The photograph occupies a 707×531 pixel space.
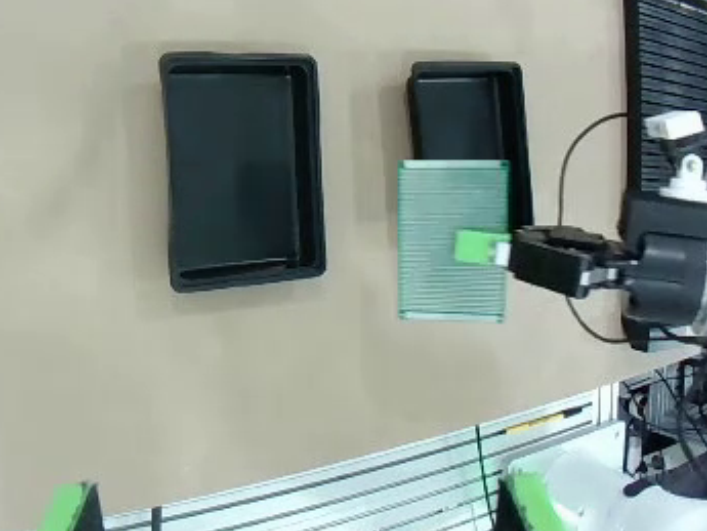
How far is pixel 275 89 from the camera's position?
24.68 inches

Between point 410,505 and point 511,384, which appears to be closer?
point 511,384

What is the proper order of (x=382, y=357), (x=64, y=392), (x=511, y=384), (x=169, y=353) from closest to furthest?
(x=64, y=392) < (x=169, y=353) < (x=382, y=357) < (x=511, y=384)

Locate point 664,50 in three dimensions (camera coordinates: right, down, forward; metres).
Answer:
(0.400, -0.272, 0.859)

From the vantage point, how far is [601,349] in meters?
0.872

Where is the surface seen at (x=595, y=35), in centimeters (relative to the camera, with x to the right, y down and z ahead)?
(29.0, -27.1, 81.9)

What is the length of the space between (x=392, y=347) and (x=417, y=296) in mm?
178

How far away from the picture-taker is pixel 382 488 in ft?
2.958

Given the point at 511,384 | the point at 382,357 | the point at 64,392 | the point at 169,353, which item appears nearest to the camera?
the point at 64,392

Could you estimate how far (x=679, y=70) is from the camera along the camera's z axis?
0.878 m

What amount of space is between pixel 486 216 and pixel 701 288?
0.531 feet

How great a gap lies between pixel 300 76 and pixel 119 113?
15.7 centimetres

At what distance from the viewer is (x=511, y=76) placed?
729 millimetres

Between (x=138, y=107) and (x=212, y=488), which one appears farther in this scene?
(x=212, y=488)

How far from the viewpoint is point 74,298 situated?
561 millimetres

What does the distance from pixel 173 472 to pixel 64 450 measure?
0.328 ft

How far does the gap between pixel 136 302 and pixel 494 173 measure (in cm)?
30.3

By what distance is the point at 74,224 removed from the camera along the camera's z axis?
55.5cm

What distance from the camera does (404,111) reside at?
0.697 metres

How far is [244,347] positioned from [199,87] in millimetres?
228

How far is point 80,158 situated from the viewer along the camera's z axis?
0.551 meters

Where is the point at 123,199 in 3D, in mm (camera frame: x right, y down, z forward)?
(-184, -53, 572)
